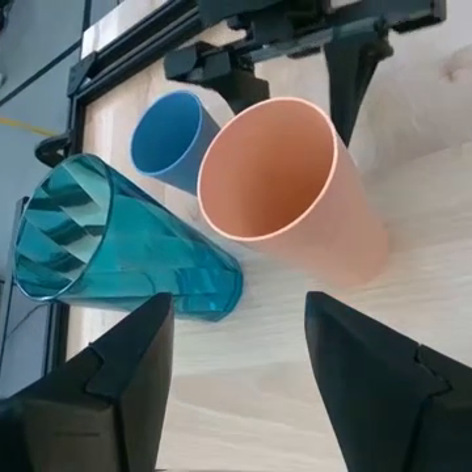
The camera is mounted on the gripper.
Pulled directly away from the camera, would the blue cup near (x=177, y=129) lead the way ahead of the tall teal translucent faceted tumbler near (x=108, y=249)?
yes
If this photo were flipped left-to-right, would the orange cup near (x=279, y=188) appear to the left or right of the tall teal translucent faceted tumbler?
left
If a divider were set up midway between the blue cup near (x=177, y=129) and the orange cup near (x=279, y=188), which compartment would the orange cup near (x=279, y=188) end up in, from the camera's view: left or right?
right
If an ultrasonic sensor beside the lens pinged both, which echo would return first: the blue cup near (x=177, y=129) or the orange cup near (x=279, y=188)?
the orange cup
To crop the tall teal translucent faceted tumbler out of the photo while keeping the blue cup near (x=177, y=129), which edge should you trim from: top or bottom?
bottom
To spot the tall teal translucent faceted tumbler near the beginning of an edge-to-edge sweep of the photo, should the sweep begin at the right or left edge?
left
